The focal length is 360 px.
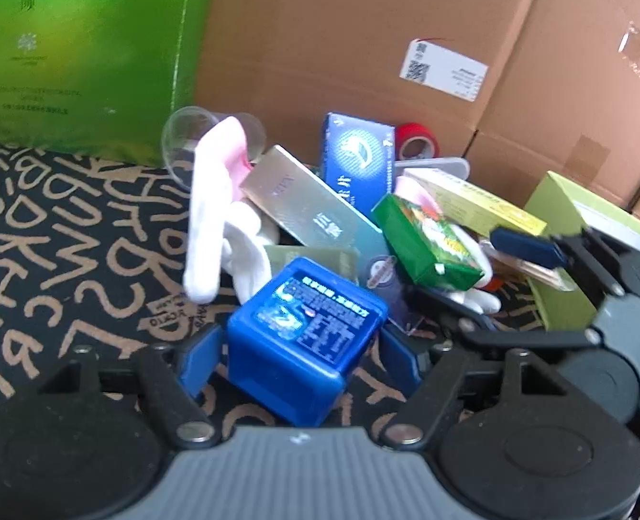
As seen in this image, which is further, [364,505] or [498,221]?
[498,221]

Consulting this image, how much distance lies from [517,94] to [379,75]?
0.477 ft

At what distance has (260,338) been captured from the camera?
13.0cm

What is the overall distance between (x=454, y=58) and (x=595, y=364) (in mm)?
273

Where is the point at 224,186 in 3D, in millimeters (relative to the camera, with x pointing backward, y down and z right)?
(-195, -42, -55)

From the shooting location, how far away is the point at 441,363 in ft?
0.305

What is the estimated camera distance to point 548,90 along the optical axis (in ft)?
0.921

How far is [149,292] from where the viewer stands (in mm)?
192

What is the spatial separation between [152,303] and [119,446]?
149 mm

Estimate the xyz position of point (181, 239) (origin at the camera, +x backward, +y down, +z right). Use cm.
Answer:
(-22.7, -1.3, -9.3)

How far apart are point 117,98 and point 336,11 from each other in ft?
0.625

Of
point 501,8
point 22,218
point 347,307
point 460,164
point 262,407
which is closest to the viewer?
point 347,307

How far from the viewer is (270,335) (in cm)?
13.0

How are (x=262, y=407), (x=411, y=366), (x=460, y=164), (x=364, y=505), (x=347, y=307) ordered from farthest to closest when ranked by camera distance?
1. (x=460, y=164)
2. (x=262, y=407)
3. (x=347, y=307)
4. (x=411, y=366)
5. (x=364, y=505)

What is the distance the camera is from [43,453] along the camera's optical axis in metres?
0.043

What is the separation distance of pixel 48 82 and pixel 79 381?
0.862 ft

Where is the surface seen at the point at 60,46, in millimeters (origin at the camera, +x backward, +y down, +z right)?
(-178, -160, -195)

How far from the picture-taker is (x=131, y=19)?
0.583 feet

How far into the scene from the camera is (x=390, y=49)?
26.6 cm

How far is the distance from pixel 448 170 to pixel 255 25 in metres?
0.224

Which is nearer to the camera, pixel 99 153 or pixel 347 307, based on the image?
pixel 347 307

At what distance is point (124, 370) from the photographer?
8.3 centimetres

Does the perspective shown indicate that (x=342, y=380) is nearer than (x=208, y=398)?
Yes
